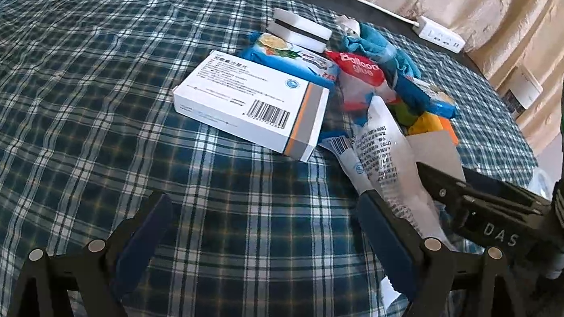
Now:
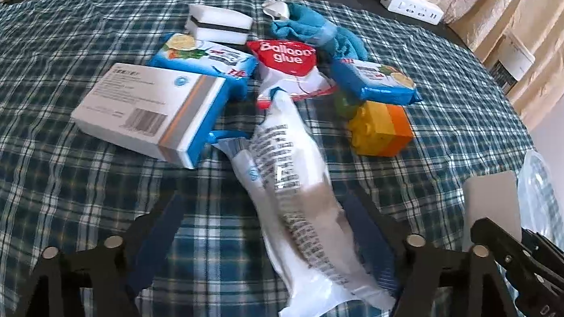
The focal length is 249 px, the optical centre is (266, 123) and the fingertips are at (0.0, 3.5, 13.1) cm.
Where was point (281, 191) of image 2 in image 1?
[384, 181]
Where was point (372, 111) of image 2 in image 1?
[430, 121]
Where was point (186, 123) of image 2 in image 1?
[310, 121]
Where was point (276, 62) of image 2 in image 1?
[356, 72]
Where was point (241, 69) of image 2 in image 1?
[331, 74]
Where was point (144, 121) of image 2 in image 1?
[269, 114]
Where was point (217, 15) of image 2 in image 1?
[306, 23]
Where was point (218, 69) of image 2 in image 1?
[314, 71]
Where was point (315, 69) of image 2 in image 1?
[385, 81]
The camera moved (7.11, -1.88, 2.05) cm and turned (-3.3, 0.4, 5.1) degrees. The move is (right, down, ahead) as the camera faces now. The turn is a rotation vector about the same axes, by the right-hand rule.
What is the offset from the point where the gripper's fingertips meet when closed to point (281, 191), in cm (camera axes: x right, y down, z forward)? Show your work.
Same point in image 1: (384, 181)
Lens distortion: too large to triangulate
Depth ≈ 11.6 cm
Right of the camera = (x − centre x) × depth ÷ focal length = (281 − 266) × 11.6 ÷ 249 = 0.7 cm
Down from the camera = (y − centre y) × depth ÷ focal length = (191 − 123) × 11.6 ÷ 249 = 3.2 cm
Offset = (right, down, depth) − fingertips = (0.7, 3.2, 11.6) − (0.0, 3.5, 13.1) = (0.7, -0.3, -1.5) cm
Would closing now pinch that exact spot? yes
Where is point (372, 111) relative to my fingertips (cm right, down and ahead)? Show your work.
Same point in image 1: (430, 121)
Lens distortion: too large to triangulate
Depth ≈ 17.7 cm
Right of the camera ≈ 8.1 cm
Down from the camera ≈ -0.8 cm
Offset = (right, down, depth) − fingertips = (8.1, -0.8, 17.7) − (0.0, 3.5, 13.1) = (8.1, -4.3, 4.6) cm
Would closing now pinch that exact spot? no
